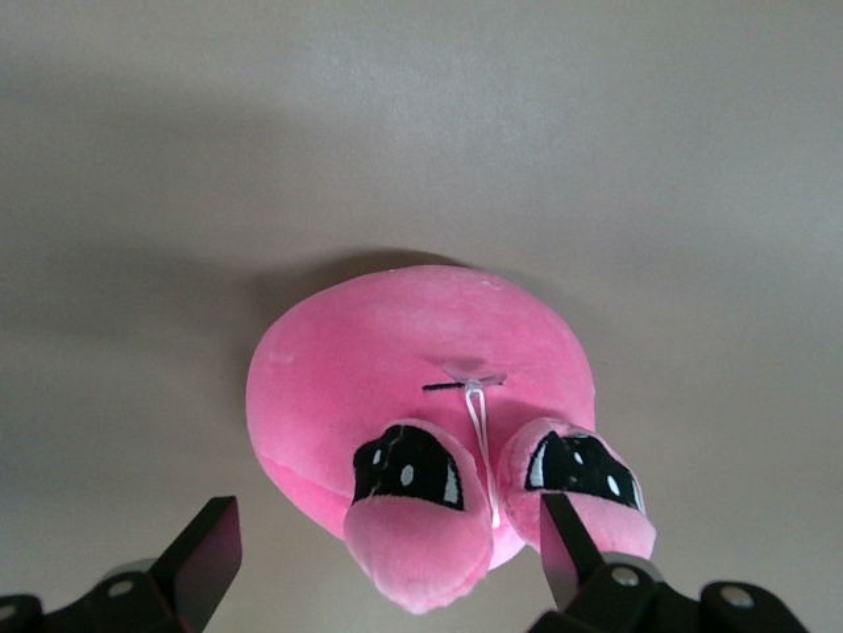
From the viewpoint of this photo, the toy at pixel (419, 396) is 20 cm away.
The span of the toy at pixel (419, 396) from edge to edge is 15 cm.
